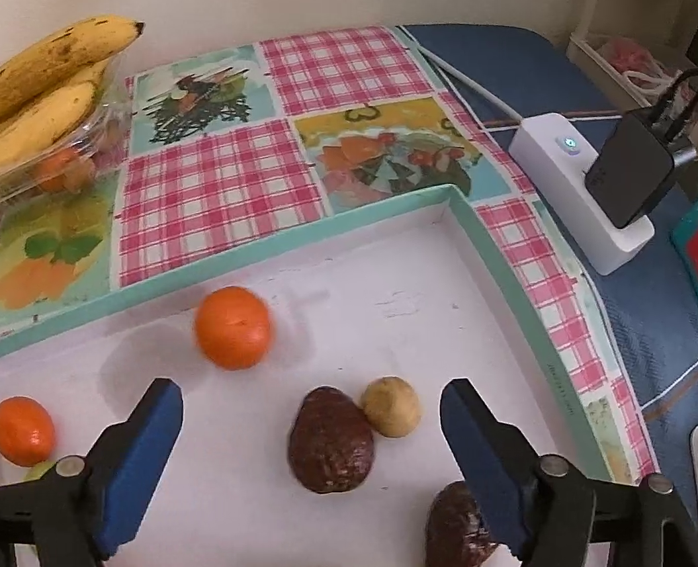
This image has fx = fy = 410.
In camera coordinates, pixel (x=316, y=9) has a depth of 12.6 inches.
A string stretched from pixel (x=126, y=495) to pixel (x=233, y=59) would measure 13.7 inches.
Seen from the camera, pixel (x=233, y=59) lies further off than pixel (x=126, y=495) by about 9.7 inches.
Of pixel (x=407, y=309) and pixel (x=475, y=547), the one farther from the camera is pixel (x=407, y=309).
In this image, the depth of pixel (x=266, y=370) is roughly 7.2 inches.
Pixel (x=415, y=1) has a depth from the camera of 13.3 inches.
